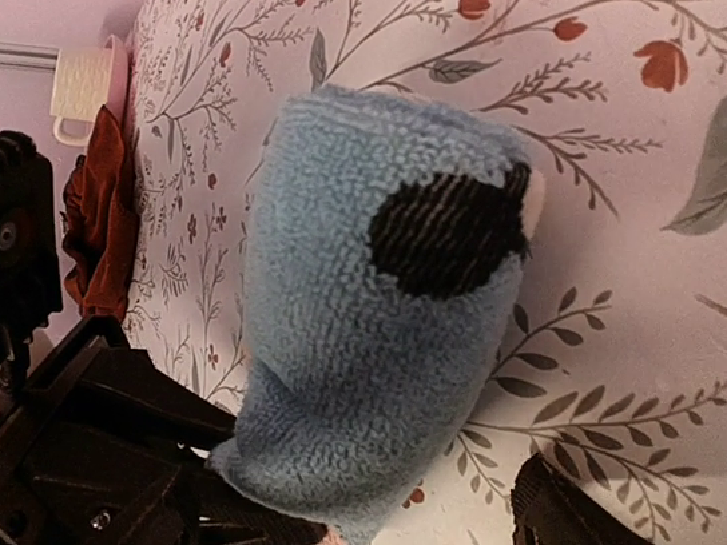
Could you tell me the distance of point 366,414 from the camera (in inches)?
3.34

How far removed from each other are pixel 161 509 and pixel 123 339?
98 mm

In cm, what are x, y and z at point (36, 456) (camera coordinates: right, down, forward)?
(-8.6, 5.0, 9.3)

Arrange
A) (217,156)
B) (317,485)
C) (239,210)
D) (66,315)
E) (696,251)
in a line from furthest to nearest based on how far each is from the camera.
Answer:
(66,315) > (217,156) > (239,210) > (317,485) > (696,251)

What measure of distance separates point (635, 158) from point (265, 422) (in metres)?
0.095

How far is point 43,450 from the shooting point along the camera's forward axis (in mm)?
95

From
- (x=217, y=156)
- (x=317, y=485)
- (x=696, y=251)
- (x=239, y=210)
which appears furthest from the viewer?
(x=217, y=156)

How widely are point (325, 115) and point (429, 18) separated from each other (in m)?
0.067

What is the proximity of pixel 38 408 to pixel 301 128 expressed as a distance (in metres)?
0.111

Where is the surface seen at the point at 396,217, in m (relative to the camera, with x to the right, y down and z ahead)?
(0.005, -0.009, 0.074)

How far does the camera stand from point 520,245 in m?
0.076

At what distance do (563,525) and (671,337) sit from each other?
1.62 inches

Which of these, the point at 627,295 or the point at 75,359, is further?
the point at 75,359

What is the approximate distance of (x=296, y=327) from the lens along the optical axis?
8.5 cm

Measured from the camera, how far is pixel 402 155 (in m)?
0.073

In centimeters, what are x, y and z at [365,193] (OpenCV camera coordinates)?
(0.0, -1.3, 7.5)

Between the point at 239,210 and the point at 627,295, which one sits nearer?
the point at 627,295

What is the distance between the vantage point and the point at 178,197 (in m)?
0.283

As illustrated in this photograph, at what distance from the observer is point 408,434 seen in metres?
0.087

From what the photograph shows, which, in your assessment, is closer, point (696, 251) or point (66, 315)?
point (696, 251)

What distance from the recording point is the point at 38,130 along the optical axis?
21.77 inches

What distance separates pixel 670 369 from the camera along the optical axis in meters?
0.074

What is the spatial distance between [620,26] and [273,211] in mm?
84
